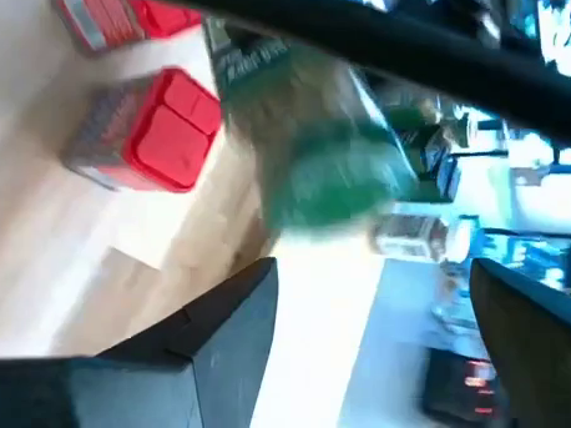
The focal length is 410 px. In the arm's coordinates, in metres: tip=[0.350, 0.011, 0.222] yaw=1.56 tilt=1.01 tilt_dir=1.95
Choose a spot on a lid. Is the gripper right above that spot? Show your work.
Lid: pixel (165, 18)
Going straight down, the gripper lands at: (32, 229)
Gap right in the picture ≈ 0.036 m
Gap up in the picture ≈ 0.118 m
Picture right, in the arm's axes = (cos(yaw), sin(yaw)) = (cos(1.56), sin(1.56)) = (0.011, 1.000)
Picture up, in the arm's axes = (-sin(yaw), cos(yaw)) = (-1.000, 0.011)
Move = gap right · picture right + gap up · picture up = 0.036 · (0.011, 1.000) + 0.118 · (-1.000, 0.011) = (-0.118, 0.037) m
New position = tip + move = (0.350, 0.011) + (-0.118, 0.037) = (0.232, 0.048) m
Distance to move = √((-0.118)² + 0.037²) = 0.124 m
Lined up (within 0.02 m)? 0.124 ≥ 0.02, so no
